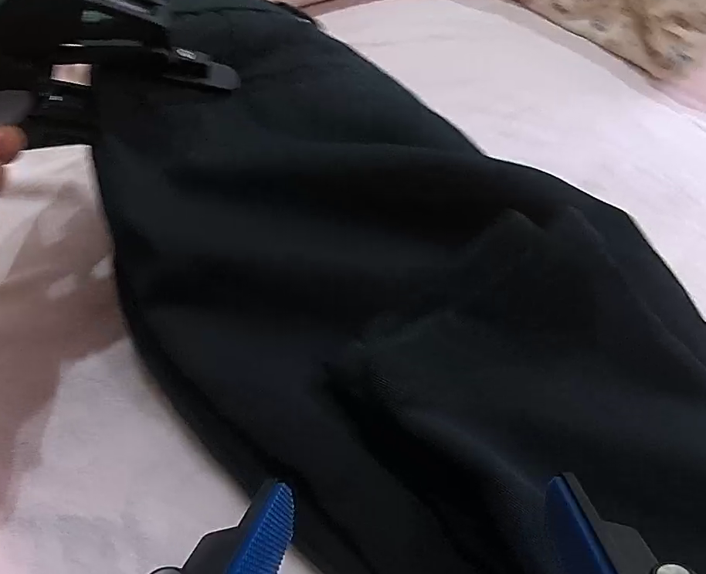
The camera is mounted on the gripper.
Q: please estimate depth for pixel (206, 261)
Tell me briefly.
A: Estimated at 0.209m.
Q: Depth to pixel (406, 228), please. Tell me briefly.
A: 0.221m.
Q: From the camera's point of view, is pixel (79, 93) more than 0.43m away?
A: No
Q: Camera distance of pixel (431, 39)? Tell me briefly.
A: Estimated at 0.468m.
Q: What's the distance from my viewpoint to pixel (49, 404)? Tell me briefly.
A: It's about 0.206m away.
Q: Say the depth of pixel (643, 355). Tell me briefly.
A: Roughly 0.183m from the viewpoint.
